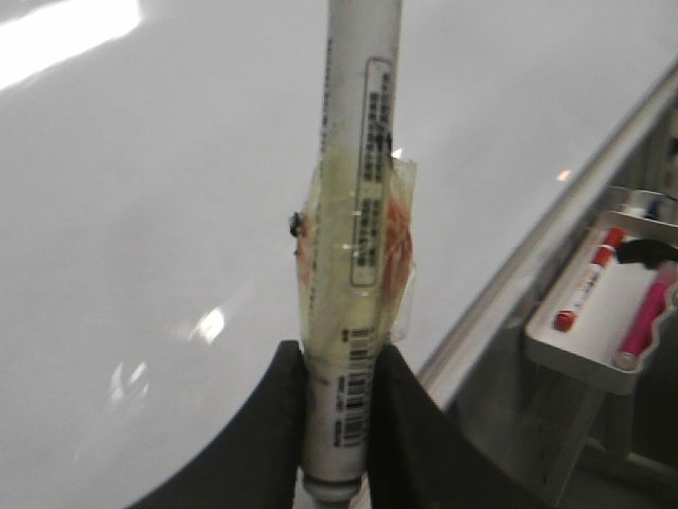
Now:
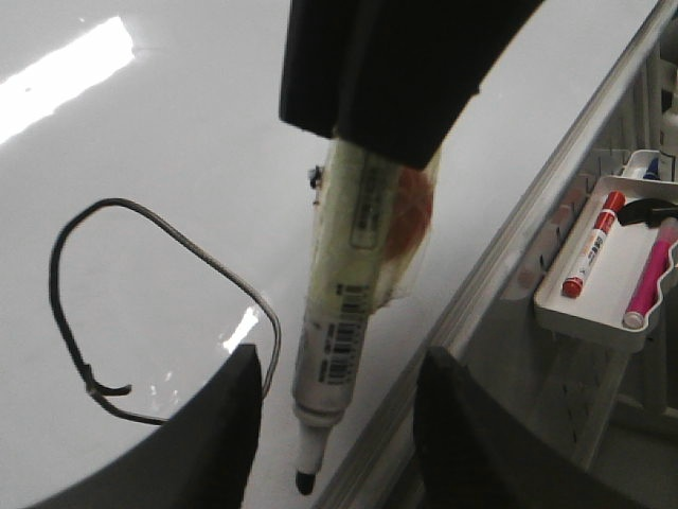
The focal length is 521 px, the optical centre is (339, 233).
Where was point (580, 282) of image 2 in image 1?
[572, 316]
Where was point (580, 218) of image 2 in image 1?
[577, 251]
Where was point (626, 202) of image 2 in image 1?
[626, 239]
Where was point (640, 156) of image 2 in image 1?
[641, 196]
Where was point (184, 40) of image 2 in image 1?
out of view
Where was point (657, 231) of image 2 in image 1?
[655, 273]
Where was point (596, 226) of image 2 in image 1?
[594, 260]
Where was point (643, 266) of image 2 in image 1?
[639, 307]
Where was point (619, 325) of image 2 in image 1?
[610, 364]
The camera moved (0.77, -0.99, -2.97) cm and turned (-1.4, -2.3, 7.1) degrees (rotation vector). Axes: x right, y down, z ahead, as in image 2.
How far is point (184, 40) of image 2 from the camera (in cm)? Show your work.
Match in image 1: out of view, so can't triangulate
Depth ≈ 26.2 cm
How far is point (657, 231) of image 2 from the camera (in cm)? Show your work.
Match in image 1: (655, 273)
Lens distortion: small
Corrected for the turn = (655, 273) rotated by (1.4, 2.3, -7.1) degrees = (686, 219)
Parallax in x = 686 - 657 = 29 px
Pixels from centre = 686 - 339 = 347 px
Depth = (focal length · move right - pixels from centre · move ahead) / parallax = (521 · 0.77 - 347 · (-2.97)) / 29 = (401.17 - (-1030.59)) / 29 = 1431.76 / 29 = 49.4 cm
